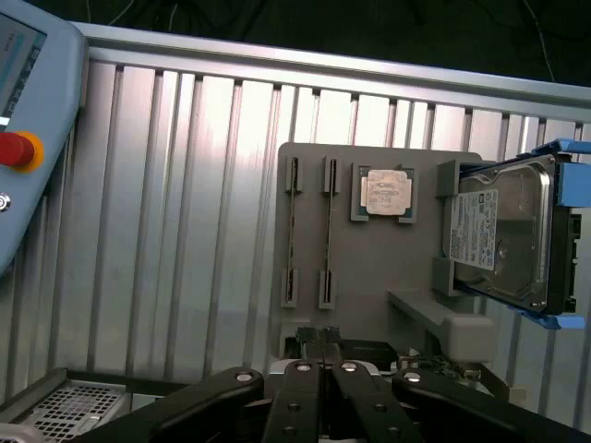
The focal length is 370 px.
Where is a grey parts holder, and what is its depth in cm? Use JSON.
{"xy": [380, 256], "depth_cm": 36.5}
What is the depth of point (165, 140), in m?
0.366
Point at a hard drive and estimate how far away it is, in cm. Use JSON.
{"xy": [510, 239], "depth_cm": 25.3}
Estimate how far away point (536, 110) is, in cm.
37.6
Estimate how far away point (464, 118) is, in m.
0.375
